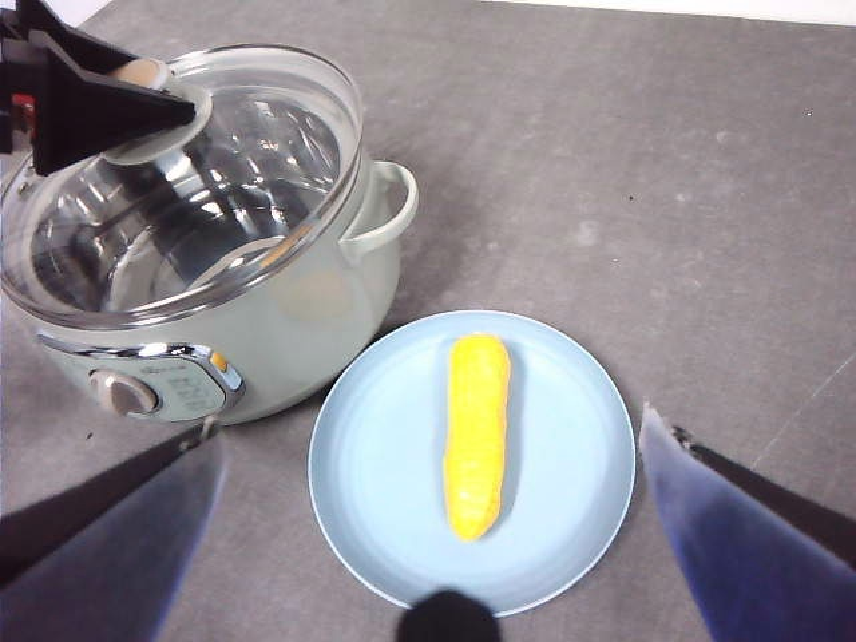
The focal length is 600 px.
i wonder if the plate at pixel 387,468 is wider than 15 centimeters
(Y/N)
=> Y.
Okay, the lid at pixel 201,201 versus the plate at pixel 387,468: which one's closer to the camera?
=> plate
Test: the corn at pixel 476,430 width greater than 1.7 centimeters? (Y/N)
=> Y.
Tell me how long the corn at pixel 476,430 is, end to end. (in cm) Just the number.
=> 12.8
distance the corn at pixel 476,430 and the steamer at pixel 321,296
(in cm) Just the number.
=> 12.3
